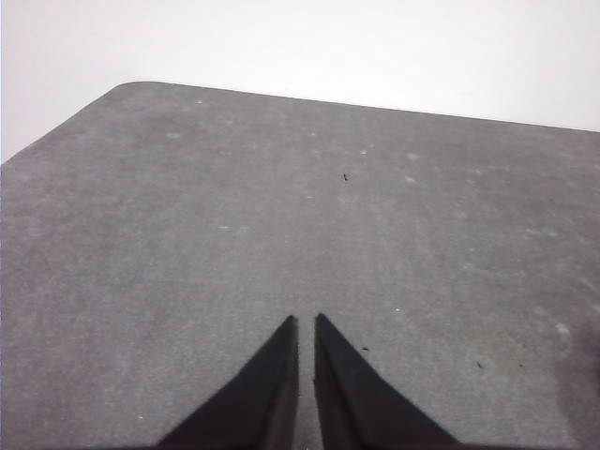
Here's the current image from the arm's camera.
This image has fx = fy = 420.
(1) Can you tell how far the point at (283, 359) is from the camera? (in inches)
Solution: 3.7 inches
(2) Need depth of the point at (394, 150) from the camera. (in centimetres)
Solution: 56.6 centimetres
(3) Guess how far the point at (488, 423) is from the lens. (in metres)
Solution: 0.240 metres
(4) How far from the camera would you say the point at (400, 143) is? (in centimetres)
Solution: 58.9 centimetres
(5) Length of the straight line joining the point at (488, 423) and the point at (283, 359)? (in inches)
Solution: 7.8 inches
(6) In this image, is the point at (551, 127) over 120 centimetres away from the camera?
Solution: No
